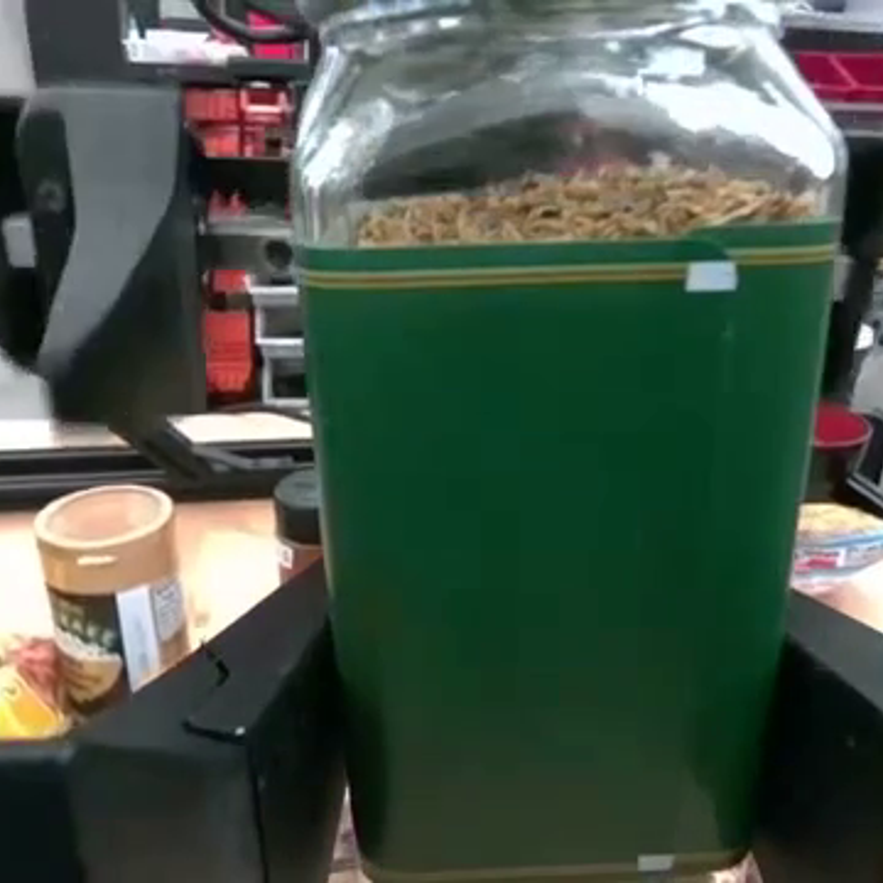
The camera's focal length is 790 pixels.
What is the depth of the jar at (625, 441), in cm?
6.9
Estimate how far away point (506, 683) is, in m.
0.07
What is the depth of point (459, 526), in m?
0.07
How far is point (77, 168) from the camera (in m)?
0.13
